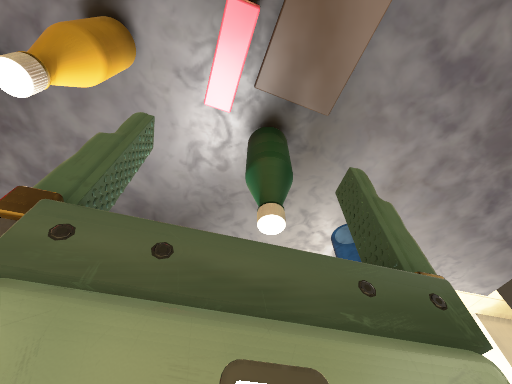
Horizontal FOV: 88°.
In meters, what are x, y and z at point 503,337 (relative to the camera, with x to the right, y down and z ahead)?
(1.789, 1.051, 1.902)

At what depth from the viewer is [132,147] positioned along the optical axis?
114 mm

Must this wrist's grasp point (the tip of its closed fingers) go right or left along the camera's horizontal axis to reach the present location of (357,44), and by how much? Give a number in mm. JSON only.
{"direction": "right", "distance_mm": 110}

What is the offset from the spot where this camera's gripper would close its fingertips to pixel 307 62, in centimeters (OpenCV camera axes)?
(5.9, -12.5, 14.2)

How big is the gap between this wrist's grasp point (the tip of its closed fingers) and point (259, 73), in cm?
19.0

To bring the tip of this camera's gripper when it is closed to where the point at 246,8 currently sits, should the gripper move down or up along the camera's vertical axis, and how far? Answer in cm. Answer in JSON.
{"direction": "up", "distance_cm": 14.1}

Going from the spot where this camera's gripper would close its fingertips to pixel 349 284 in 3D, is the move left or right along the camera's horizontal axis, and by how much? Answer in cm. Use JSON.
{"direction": "right", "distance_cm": 2.5}

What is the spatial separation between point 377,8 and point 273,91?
0.129 meters

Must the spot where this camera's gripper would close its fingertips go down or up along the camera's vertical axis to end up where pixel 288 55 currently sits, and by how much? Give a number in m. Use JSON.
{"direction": "up", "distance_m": 0.130}

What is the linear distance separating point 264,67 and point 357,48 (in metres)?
0.102

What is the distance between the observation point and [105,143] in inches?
4.12

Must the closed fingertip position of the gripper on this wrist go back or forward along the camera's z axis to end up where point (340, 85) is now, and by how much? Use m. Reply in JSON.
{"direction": "forward", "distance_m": 0.156}

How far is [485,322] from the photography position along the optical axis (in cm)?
196.9

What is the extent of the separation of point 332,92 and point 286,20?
9.3 cm

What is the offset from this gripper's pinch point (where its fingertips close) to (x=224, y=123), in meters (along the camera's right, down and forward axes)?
(-0.040, -0.070, 0.194)

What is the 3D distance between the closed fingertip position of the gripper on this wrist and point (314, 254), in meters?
0.091

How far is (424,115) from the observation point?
1.103 feet

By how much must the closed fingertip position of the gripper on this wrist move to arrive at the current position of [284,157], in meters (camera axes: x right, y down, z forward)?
(0.033, -0.018, 0.138)

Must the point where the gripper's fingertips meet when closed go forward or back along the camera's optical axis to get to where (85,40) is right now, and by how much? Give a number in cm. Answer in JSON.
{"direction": "forward", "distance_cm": 6.5}

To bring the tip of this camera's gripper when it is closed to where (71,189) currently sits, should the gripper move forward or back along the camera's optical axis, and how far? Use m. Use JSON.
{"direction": "back", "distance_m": 0.070}
